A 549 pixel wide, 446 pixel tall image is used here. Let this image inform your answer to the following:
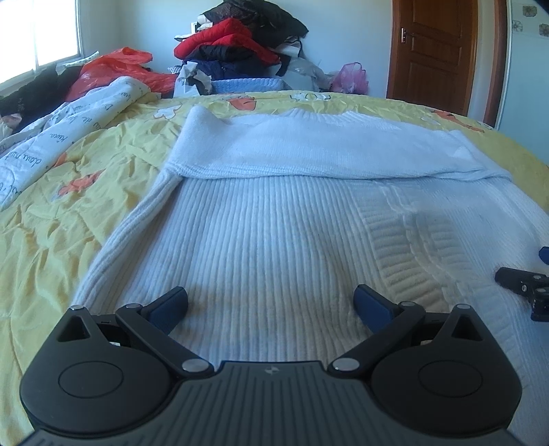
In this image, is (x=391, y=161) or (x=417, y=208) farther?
(x=391, y=161)

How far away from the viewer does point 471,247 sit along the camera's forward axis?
167mm

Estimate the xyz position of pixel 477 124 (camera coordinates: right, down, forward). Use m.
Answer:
(0.621, -0.311, 0.532)

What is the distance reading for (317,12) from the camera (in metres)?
1.574

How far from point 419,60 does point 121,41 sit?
2.934 meters

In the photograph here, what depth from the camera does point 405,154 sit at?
26.5 cm

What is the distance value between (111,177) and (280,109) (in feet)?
1.073

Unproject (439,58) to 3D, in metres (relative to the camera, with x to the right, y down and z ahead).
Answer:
(1.527, -1.534, 1.552)

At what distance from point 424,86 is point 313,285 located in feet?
8.251

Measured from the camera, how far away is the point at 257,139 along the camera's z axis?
28.8cm

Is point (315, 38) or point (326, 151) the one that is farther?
point (315, 38)

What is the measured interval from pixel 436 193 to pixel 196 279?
9.63 inches

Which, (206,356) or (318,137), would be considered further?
(318,137)

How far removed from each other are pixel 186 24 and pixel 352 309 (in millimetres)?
2634

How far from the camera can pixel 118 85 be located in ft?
1.585

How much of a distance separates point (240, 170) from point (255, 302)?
0.138m

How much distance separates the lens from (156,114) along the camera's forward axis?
0.453m

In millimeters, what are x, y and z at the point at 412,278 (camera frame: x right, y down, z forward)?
(93, 33, 148)

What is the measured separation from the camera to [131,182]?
254 mm

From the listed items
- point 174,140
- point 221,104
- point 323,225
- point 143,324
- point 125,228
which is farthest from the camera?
point 221,104

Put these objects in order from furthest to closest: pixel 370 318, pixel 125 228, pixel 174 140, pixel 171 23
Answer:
pixel 171 23, pixel 174 140, pixel 125 228, pixel 370 318

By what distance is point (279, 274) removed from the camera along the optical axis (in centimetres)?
15.4

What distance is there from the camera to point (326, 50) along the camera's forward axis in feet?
5.885
